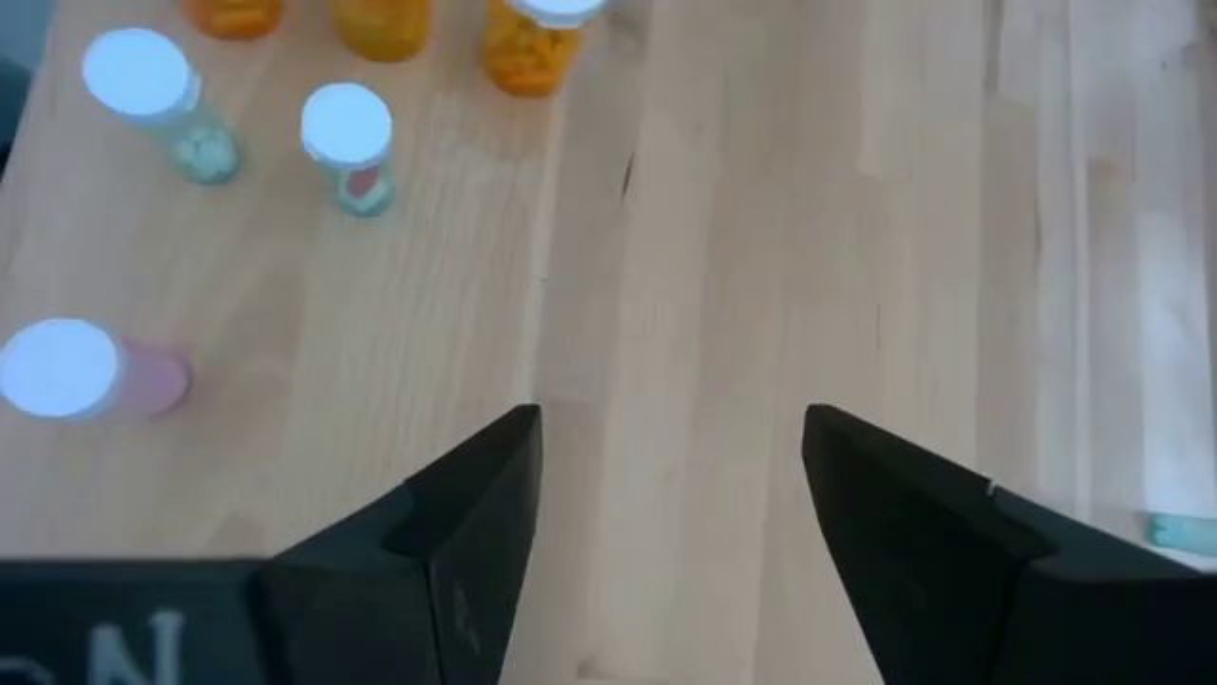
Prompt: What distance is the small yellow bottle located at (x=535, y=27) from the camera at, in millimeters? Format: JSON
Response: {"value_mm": 226}

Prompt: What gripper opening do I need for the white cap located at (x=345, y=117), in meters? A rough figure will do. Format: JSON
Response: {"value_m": 0.03}

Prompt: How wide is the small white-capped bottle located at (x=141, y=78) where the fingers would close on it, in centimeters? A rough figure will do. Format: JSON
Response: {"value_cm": 2}

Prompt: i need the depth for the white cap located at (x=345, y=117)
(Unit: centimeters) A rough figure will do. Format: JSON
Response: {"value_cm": 19}

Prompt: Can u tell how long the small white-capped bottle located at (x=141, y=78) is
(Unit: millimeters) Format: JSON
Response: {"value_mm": 62}

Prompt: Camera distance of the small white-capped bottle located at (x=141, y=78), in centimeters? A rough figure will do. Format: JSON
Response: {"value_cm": 18}

